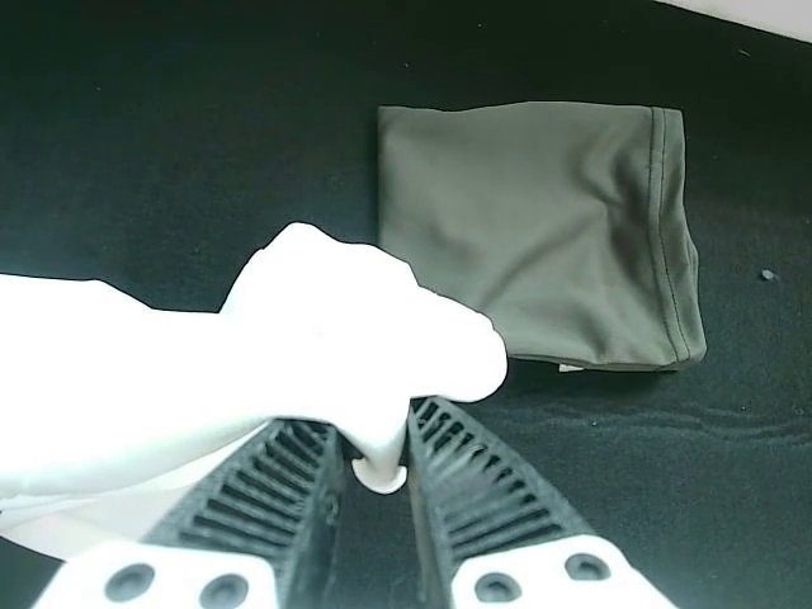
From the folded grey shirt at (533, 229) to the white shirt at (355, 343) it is 210 millimeters.
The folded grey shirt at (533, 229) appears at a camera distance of 313 millimeters.
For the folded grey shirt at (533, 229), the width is 171 millimeters.
